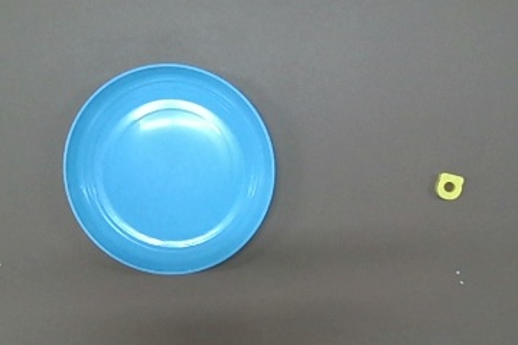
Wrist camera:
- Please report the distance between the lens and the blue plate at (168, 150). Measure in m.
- ~0.536 m.
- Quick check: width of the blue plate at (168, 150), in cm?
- ~19.7 cm.
